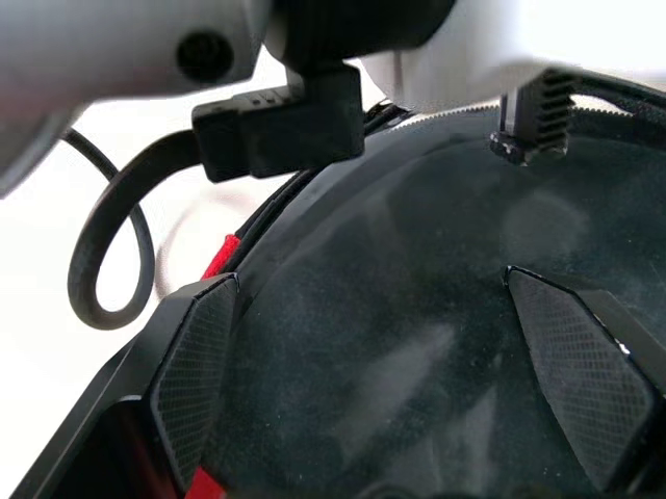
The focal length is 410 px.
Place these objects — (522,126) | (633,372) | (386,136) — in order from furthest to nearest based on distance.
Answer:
(386,136)
(522,126)
(633,372)

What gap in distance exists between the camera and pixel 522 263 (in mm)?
105

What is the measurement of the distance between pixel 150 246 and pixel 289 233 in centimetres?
6.5

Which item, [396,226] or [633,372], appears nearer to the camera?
[633,372]

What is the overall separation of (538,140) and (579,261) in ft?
0.121

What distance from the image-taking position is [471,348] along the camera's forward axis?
97mm

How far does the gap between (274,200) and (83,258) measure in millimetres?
56

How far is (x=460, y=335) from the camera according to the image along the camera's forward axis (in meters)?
0.100

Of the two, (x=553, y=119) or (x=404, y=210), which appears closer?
(x=553, y=119)

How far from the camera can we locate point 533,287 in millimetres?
88

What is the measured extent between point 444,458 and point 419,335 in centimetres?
2.8

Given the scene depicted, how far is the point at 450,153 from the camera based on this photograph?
114mm

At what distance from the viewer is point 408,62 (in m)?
0.066

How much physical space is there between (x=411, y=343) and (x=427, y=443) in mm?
23

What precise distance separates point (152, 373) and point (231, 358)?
41 mm

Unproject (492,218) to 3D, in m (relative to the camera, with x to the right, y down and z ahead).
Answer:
(0.045, -0.008, 0.110)

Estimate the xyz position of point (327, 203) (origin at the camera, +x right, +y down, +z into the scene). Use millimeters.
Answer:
(0, -13, 115)

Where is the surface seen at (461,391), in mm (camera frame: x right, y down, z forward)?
(31, 32, 93)

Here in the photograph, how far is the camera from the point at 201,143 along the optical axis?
6.4 cm

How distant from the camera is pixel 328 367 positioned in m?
0.101

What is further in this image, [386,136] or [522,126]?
[386,136]

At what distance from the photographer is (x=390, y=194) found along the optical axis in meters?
0.114

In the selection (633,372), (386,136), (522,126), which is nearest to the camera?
(633,372)
